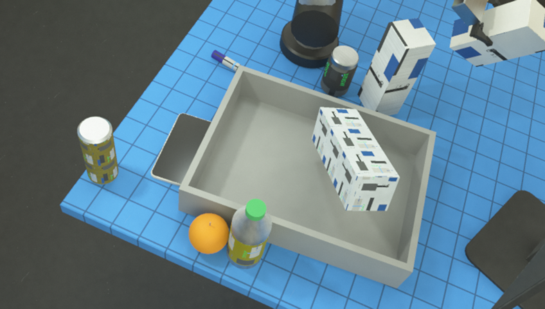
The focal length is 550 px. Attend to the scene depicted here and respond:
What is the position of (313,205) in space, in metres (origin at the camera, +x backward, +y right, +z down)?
(-0.995, 0.076, 0.093)

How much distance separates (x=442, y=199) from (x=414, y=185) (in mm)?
78

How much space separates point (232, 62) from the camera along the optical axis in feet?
3.735

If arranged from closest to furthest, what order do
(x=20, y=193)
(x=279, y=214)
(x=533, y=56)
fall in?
(x=279, y=214)
(x=533, y=56)
(x=20, y=193)

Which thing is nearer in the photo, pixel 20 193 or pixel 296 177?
pixel 296 177

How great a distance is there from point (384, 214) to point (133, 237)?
0.452m

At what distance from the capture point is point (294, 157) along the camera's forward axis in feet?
3.437

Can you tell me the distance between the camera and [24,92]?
218.1 cm

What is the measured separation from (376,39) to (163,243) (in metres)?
0.692

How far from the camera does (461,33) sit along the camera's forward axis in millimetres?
1119

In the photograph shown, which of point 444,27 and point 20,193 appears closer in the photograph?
point 444,27

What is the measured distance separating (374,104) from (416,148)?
12.2 centimetres

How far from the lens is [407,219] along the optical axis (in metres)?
0.977

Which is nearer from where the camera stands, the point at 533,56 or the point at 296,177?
the point at 296,177

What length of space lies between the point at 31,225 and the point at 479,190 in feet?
4.887

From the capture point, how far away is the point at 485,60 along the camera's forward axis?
1145 millimetres

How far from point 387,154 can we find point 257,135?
0.262 metres

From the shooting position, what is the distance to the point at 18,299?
1740 millimetres

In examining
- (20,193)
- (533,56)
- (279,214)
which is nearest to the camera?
(279,214)

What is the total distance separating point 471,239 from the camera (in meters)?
1.000

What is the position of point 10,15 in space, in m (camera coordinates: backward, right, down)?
(-2.394, -1.150, -0.611)

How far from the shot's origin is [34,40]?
2336mm

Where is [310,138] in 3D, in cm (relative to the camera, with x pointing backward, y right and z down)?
(-107.8, 7.6, -3.1)
